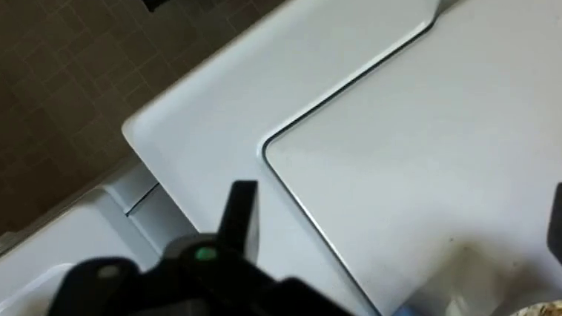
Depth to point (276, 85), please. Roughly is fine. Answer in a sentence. Its depth is about 43 cm.
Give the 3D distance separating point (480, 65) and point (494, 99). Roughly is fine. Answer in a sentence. I'd say 3 cm.
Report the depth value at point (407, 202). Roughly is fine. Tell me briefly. Close to 45 cm.
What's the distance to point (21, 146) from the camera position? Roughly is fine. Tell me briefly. Around 145 cm.
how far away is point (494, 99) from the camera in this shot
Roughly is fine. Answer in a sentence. I'd estimate 42 cm.
